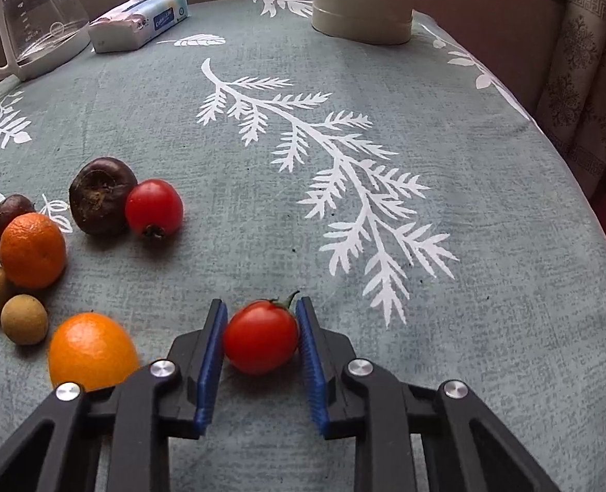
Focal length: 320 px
Query: How far away does the spot at (509,325) sit from the point where this was shot?
Result: 12 cm
Query: Along the viewing direction, how far away is the spot at (16,180)?
Result: 18 cm
Query: What depth would a depth sensor at the camera report for the spot at (390,316)?
Result: 13 cm
Query: What distance separates the spot at (500,292) from the camera?
Result: 13 cm
